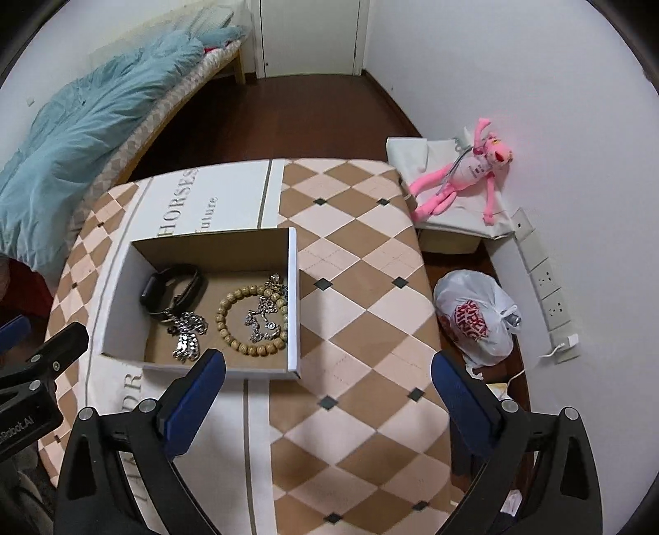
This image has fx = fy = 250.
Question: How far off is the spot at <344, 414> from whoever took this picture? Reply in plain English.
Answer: 20.6cm or so.

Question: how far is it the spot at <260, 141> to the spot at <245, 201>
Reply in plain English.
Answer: Around 102.9cm.

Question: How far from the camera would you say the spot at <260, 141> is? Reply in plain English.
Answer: The depth is 112.4cm.

